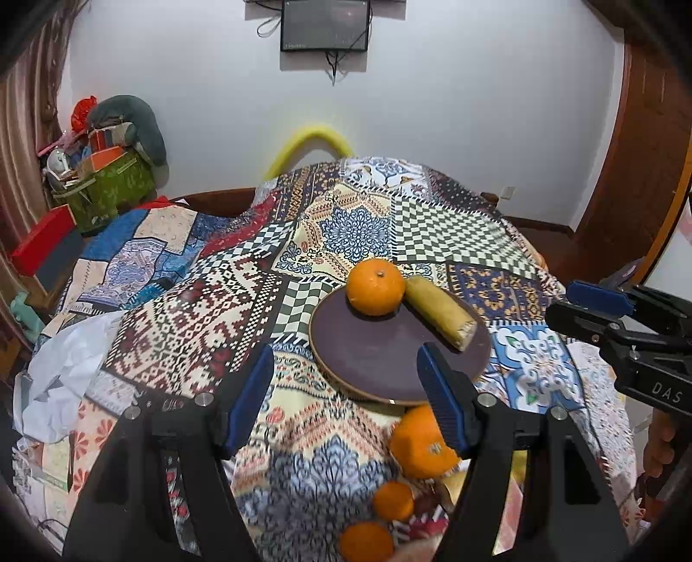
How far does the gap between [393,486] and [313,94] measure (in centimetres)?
139.6

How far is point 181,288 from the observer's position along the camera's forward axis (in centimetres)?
28.5

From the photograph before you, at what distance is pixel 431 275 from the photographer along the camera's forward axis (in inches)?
13.99

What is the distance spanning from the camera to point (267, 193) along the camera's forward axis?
24.85 inches

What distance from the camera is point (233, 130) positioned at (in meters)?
1.130

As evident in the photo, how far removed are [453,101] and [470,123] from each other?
0.166 metres

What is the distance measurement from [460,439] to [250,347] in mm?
222

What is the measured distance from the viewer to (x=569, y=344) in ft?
0.872

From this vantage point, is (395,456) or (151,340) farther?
(151,340)

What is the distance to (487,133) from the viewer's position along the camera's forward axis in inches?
47.56

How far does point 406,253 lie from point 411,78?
1155 mm

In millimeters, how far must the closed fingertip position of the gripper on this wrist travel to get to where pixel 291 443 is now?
116

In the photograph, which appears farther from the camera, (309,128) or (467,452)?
(309,128)

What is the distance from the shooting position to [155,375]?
0.705 ft

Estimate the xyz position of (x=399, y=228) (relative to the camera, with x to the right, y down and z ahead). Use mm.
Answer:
(90, -86, 447)

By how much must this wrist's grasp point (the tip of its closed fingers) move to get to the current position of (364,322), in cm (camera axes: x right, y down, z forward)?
(2.0, 1.4, 16.5)

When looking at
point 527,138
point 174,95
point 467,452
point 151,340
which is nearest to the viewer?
point 467,452

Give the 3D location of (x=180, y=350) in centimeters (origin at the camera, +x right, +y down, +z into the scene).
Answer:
(-17.8, 7.7, 23.6)

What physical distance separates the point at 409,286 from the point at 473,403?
24.3 cm

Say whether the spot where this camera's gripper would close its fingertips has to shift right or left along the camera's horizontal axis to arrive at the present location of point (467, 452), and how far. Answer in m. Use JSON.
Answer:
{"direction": "right", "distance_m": 0.034}

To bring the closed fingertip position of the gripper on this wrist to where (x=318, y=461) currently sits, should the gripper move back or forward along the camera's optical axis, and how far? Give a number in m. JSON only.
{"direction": "forward", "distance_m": 0.040}

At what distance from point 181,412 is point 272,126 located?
1.392 meters

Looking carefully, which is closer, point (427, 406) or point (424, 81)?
point (427, 406)

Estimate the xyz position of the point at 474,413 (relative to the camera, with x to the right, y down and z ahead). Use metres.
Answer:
(0.040, 0.042, 0.068)

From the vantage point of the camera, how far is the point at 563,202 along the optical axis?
1.527 m

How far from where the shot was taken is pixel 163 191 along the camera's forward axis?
129.5 cm

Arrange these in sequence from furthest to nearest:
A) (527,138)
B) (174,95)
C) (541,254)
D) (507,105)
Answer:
(541,254) → (527,138) → (507,105) → (174,95)
